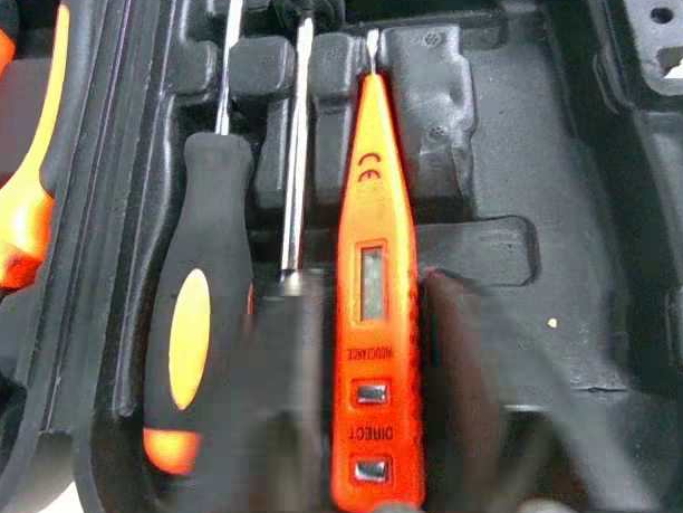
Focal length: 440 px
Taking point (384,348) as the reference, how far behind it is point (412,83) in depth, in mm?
31mm
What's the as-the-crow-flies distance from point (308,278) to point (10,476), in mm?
80mm
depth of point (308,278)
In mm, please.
88mm
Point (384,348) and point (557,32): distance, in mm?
109mm
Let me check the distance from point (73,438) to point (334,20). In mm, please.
132mm
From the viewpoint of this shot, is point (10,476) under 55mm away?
no
